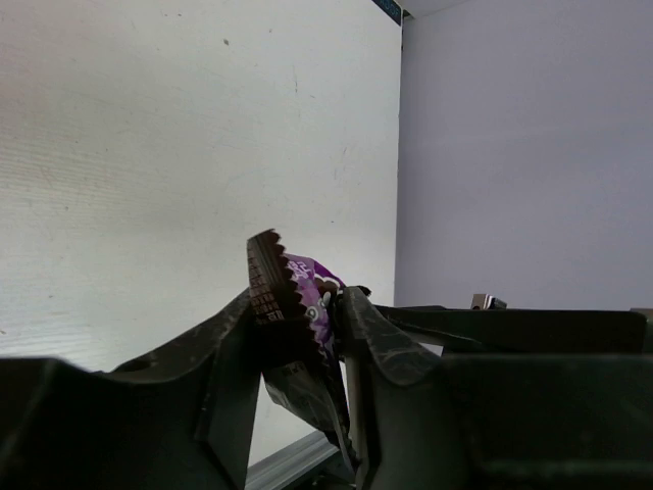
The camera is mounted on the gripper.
1. camera-to-spot at column 434, row 273 minus camera-to-spot at column 194, row 123 in millimeters? Roughly is fine. Answer in a sentence.
Along the depth axis, the spot at column 434, row 273 lies beyond the spot at column 194, row 123 by 348 millimeters.
2. what is distance between the spot at column 332, row 136 and the spot at column 121, row 234
I need it in millimeters. Roughly is fine. Answer in a sentence.
The spot at column 332, row 136 and the spot at column 121, row 234 sit about 332 millimeters from each other.
3. What is the depth value of the spot at column 121, row 234 in millimeters? Roughly is fine. Answer in a sentence.
The distance between the lens and the spot at column 121, row 234 is 346 millimeters.
4. How far off is the spot at column 332, row 136 from whoever took this picture in millimeters? Roughly is fine. Answer in a sentence.
The camera sees the spot at column 332, row 136 at a depth of 574 millimeters.
5. Is the spot at column 294, row 169 nearer to the camera than the spot at column 392, row 282, or the other way round? Answer in a sentence.
Between the spot at column 392, row 282 and the spot at column 294, row 169, the lens is nearest to the spot at column 294, row 169.
